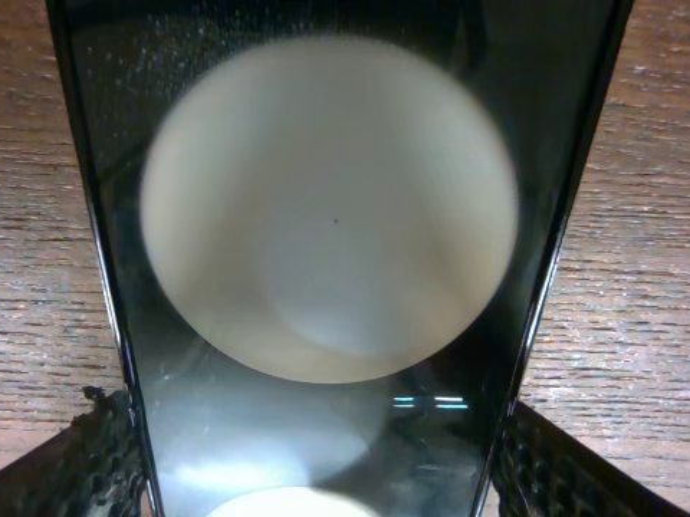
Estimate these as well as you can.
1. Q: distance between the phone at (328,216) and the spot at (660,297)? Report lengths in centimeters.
The distance is about 6.3 centimeters.
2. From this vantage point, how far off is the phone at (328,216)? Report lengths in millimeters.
Depth: 71 millimeters.
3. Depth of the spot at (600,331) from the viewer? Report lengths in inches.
Close to 3.5 inches.
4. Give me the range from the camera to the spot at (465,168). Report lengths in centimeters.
It's roughly 6.9 centimeters from the lens.
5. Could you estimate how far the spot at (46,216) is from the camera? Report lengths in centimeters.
Around 7.6 centimeters.
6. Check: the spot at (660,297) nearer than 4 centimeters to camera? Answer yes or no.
no
